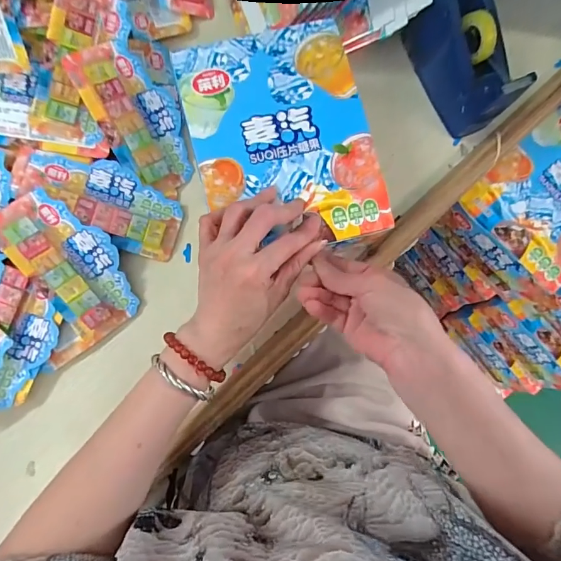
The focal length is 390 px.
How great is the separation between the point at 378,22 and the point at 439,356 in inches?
13.29

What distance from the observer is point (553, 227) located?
0.451 metres

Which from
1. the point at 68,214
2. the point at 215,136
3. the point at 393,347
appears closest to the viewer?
the point at 393,347

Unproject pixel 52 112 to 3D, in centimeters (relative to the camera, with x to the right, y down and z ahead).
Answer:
(-21.4, -15.8, 36.9)

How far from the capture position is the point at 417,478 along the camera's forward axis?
27.2 centimetres

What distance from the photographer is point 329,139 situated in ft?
1.117

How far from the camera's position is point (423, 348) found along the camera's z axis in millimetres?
276

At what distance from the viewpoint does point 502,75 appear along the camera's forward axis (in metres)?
0.393

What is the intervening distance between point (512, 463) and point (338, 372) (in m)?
0.211

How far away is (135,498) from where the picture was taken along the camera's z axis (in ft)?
0.955

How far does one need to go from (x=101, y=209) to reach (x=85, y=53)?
0.478ft

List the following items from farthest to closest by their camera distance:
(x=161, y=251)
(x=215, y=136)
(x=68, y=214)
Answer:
(x=161, y=251) > (x=68, y=214) > (x=215, y=136)

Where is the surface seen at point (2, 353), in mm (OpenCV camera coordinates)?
(-258, 67, 364)

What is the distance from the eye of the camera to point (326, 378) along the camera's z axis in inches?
18.02

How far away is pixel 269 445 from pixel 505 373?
44.1cm

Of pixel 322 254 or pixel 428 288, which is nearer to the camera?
pixel 322 254

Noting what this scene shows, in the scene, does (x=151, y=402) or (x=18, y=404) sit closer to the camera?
(x=151, y=402)

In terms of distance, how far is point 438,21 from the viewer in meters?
0.393

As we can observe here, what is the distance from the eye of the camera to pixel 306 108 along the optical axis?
0.343 metres

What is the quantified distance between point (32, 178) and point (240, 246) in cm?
22.6

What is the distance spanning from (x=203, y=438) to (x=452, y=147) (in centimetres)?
41.2

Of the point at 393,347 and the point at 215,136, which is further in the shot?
the point at 215,136

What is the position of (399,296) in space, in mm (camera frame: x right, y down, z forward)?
(87, 12, 286)
